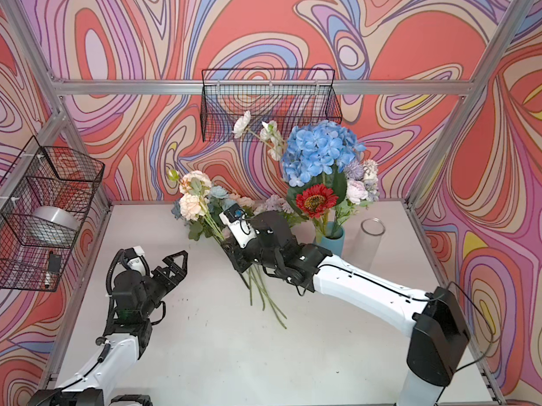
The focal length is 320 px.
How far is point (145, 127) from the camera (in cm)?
104.4
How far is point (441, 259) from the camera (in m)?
1.112
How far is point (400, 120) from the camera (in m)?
1.044
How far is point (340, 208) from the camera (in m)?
0.812
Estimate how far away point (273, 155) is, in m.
0.841
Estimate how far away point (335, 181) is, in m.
0.784
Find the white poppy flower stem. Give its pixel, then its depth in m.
(268, 134), 0.806 m
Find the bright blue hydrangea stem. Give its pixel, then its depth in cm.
(315, 147), 67.3 cm
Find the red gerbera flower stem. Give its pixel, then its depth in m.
(316, 201), 0.766 m
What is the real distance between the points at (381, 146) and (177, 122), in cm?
70.4
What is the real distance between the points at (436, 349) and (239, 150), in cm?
86.3
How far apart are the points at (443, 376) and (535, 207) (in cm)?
54.4
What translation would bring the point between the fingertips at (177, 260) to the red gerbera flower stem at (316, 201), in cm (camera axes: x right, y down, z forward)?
35.3, -14.9, -9.1
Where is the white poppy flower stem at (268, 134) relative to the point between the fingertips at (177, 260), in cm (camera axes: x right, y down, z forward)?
24.1, -32.2, -5.1
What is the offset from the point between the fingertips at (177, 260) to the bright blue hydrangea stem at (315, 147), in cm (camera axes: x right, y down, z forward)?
33.0, -25.4, -18.4
